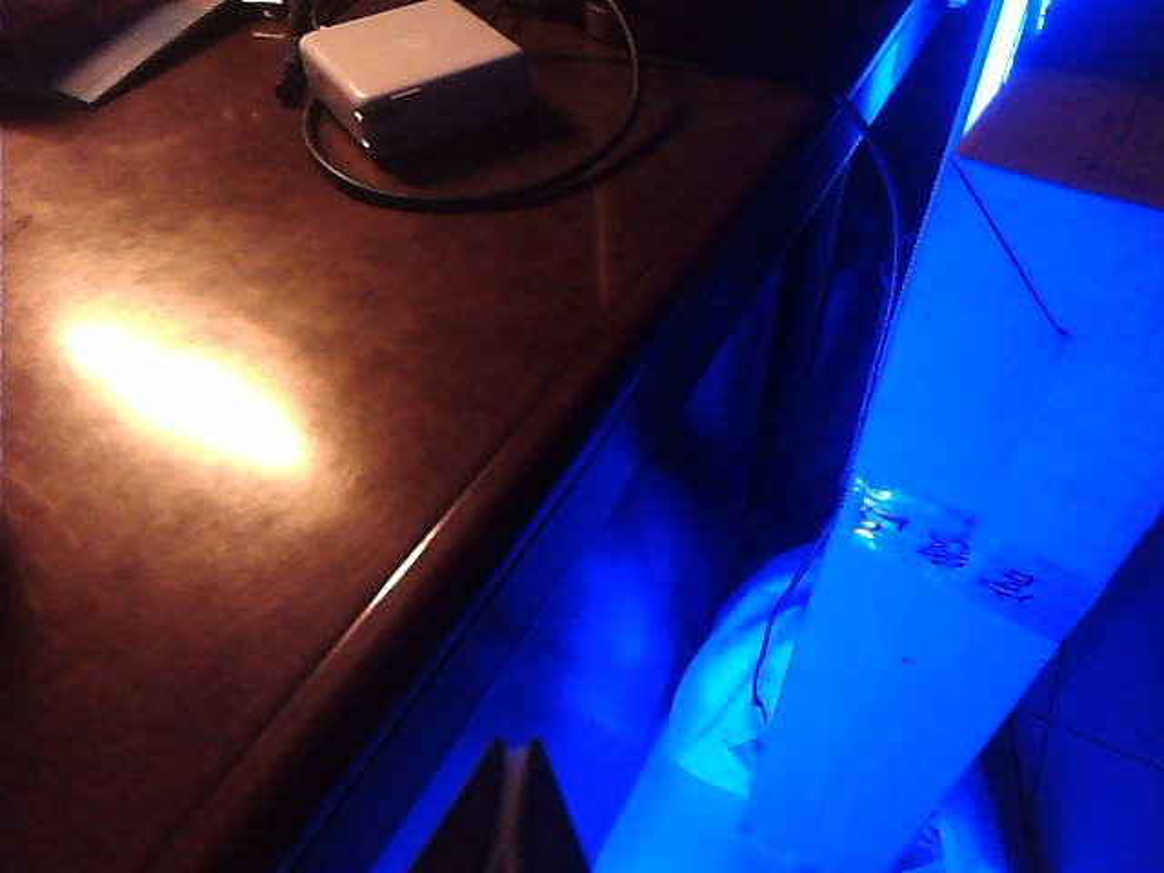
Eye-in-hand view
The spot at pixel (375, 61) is 3 cm above the work surface.
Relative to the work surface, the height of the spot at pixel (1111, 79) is 3 cm.
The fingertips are 8 cm off the work surface.
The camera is 17 cm above the work surface.
